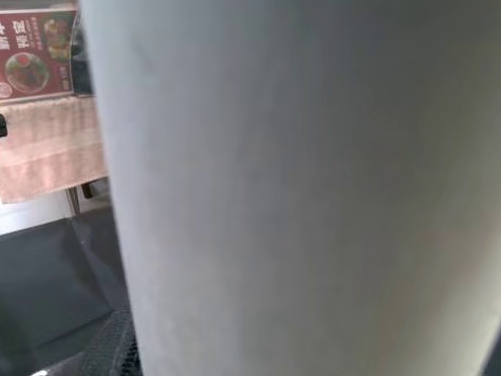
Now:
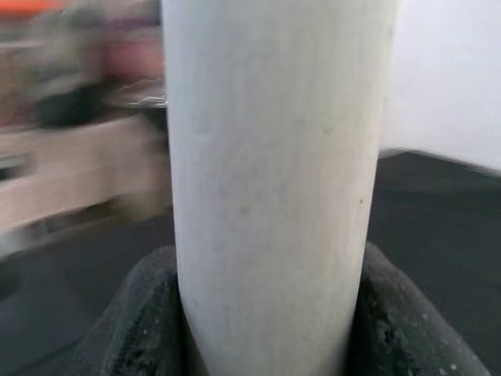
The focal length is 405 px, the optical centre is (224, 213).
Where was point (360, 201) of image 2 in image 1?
moved
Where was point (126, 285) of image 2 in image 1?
on the gripper
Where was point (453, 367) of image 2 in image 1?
on the gripper
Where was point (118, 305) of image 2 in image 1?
on the gripper
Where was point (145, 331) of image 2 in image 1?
on the gripper
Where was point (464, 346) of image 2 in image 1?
on the gripper
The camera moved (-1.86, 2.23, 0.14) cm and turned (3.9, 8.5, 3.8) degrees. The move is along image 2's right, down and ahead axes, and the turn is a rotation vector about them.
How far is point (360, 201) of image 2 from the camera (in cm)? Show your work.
Same point in image 1: it moved, so can't triangulate
Depth by eye ≈ 6.1 cm
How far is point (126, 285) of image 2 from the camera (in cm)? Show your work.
Same point in image 1: it moves with the camera, so can't triangulate
Depth by eye ≈ 7.7 cm
